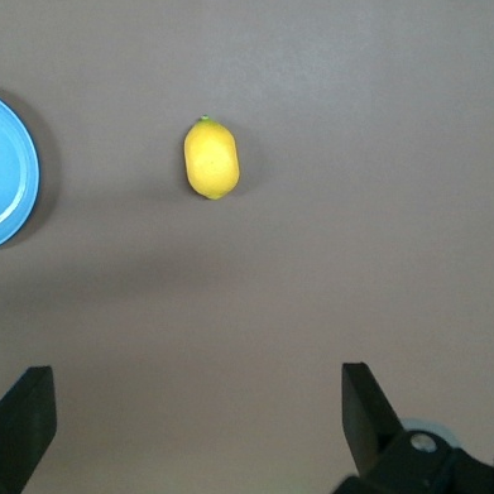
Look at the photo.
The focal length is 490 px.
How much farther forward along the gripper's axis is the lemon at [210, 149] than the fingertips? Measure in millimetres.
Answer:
362 mm
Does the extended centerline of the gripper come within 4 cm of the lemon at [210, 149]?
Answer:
no
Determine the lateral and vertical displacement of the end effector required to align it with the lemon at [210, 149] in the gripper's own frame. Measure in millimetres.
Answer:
8 mm left, then 64 mm up
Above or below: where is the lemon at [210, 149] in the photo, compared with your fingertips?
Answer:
above
